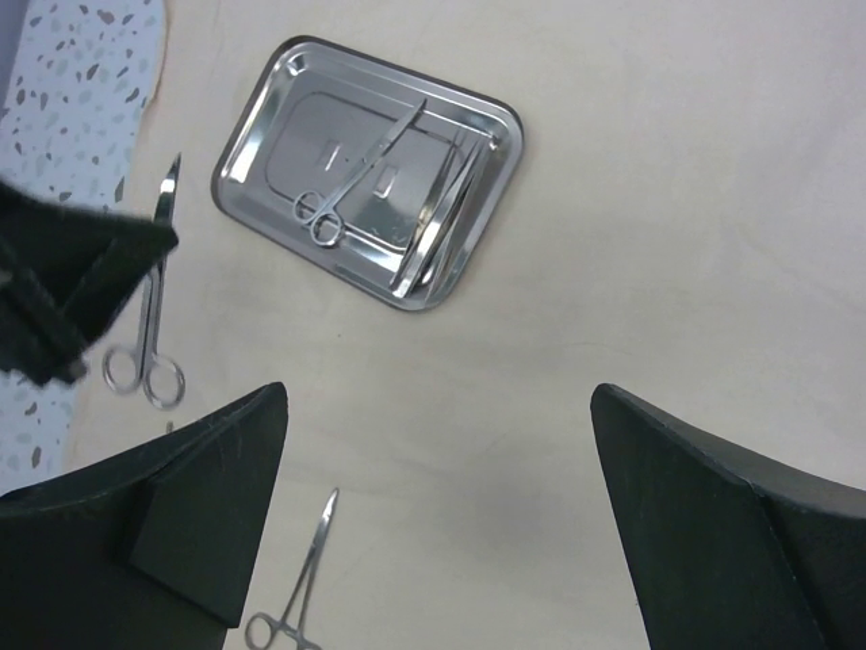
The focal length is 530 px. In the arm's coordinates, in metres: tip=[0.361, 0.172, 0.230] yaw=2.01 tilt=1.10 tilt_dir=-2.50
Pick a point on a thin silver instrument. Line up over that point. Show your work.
Thin silver instrument: at (278, 626)
Spot straight below the gripper: (558, 417)
Offset right in the picture ≈ -0.212 m
Offset up in the picture ≈ -0.153 m
Picture right, in the arm's axes = (cos(yaw), sin(yaw)) = (cos(2.01), sin(2.01)) = (-0.425, 0.905)
Picture up, in the arm's axes = (-sin(yaw), cos(yaw)) = (-0.905, -0.425)
Move = offset right × picture right + offset up × picture up = -0.212 × (-0.425, 0.905) + (-0.153) × (-0.905, -0.425) = (0.229, -0.127) m
Goal = tip + move = (0.361, 0.172) + (0.229, -0.127) = (0.590, 0.045) m
Length of the move = √(0.229² + (-0.127)²) = 0.262 m
Lined up to begin with (within 0.02 m)? 0.262 ≥ 0.02, so no
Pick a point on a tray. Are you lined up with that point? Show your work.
Tray: at (326, 100)
Spot straight below the gripper: (558, 417)
Offset right in the picture ≈ -0.176 m
Offset up in the picture ≈ 0.256 m
Picture right, in the arm's axes = (cos(yaw), sin(yaw)) = (cos(2.01), sin(2.01)) = (-0.425, 0.905)
Picture up, in the arm's axes = (-sin(yaw), cos(yaw)) = (-0.905, -0.425)
Move = offset right × picture right + offset up × picture up = -0.176 × (-0.425, 0.905) + 0.256 × (-0.905, -0.425) = (-0.157, -0.268) m
Goal = tip + move = (0.361, 0.172) + (-0.157, -0.268) = (0.204, -0.096) m
Length of the move = √((-0.157)² + (-0.268)²) = 0.311 m
Lined up (within 0.02 m)? 0.311 ≥ 0.02, so no
